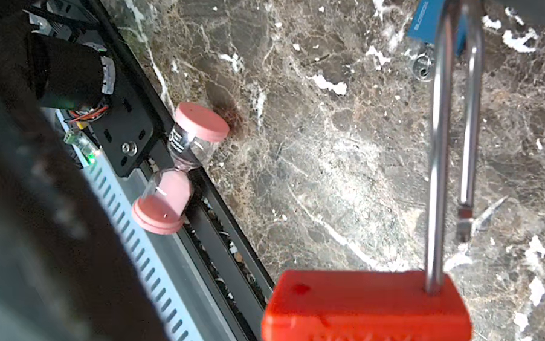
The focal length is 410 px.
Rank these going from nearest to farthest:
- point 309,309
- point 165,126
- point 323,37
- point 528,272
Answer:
1. point 309,309
2. point 528,272
3. point 323,37
4. point 165,126

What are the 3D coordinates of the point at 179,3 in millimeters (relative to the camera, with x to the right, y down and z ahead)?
(-83, -147, 406)

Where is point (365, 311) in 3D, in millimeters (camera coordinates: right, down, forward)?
(17, 24, 72)

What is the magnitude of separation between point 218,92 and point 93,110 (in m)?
0.14

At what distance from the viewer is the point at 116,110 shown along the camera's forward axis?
0.45 m

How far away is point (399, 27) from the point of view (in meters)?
0.27

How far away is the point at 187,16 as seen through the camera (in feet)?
1.31

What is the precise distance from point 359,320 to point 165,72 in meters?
0.38

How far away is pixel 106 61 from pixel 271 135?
20.5 cm

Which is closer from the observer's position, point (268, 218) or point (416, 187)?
point (416, 187)

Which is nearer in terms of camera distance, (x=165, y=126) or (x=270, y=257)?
(x=270, y=257)

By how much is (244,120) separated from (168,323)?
7.59 inches

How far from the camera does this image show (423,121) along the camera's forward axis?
0.856 ft

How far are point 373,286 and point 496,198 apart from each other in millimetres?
194

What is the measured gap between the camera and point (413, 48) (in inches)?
10.42

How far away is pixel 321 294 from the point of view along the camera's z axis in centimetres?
7.9

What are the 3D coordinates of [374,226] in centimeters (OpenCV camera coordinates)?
(7.4, 3.8, 28.5)

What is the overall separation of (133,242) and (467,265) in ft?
1.06

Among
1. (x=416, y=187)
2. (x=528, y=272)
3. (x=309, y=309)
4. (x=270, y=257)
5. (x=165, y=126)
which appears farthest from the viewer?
(x=165, y=126)

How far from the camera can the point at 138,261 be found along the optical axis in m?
0.44

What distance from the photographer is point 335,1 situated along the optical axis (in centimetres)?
30.2

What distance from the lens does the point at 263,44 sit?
345 mm
